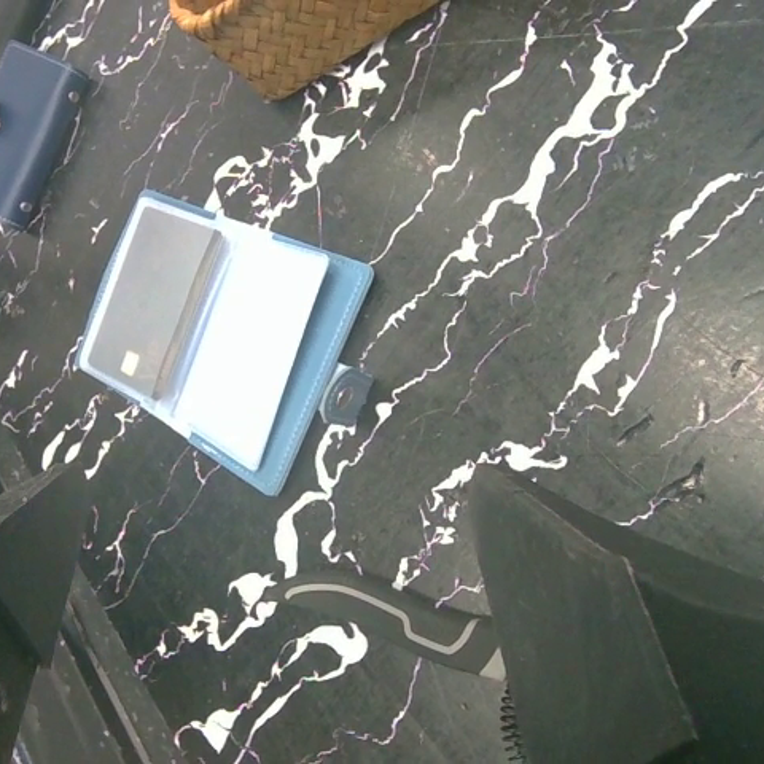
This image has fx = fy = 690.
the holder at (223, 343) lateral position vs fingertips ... left by 1.8 centimetres
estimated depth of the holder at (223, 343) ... 31.0 centimetres
